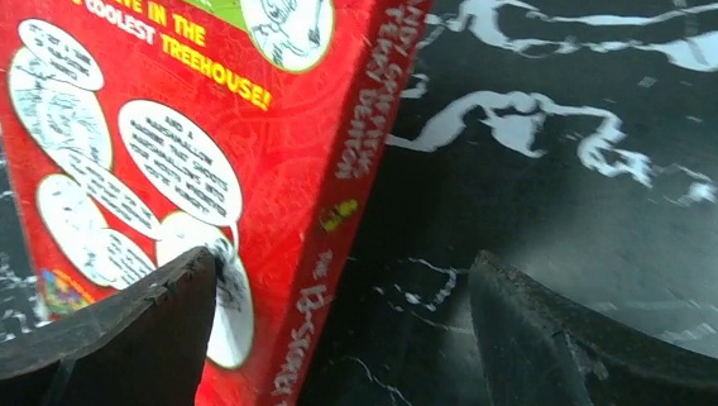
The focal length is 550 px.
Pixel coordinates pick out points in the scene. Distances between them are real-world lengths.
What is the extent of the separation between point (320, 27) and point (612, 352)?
72 millimetres

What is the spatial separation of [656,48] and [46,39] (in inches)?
7.44

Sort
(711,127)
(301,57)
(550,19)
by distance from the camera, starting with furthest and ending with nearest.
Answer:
(550,19) > (711,127) > (301,57)

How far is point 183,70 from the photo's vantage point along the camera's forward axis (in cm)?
12.5

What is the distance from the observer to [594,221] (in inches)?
6.91

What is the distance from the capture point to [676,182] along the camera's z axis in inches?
6.62

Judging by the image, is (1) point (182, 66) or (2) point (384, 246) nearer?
(1) point (182, 66)

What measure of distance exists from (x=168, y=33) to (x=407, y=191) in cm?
10.9

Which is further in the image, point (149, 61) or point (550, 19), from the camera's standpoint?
point (550, 19)

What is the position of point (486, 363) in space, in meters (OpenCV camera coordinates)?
(0.032, 0.040, 0.137)

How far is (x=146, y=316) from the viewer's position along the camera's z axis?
9.8cm

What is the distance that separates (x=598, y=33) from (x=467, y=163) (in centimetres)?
6.3

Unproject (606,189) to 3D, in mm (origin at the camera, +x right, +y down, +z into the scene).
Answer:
(80, -4, 176)

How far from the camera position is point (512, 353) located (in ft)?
0.375

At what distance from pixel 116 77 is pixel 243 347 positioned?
0.079 meters

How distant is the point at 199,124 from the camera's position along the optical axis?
12.9 cm

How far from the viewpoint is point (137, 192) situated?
6.18 inches

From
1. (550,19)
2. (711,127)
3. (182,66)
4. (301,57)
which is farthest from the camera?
(550,19)

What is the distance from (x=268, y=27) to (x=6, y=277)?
27.3 centimetres

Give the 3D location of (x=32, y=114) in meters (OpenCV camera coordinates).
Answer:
(-0.105, -0.028, 0.173)

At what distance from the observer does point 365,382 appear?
0.196m

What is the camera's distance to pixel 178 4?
118 millimetres

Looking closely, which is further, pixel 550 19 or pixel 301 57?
pixel 550 19
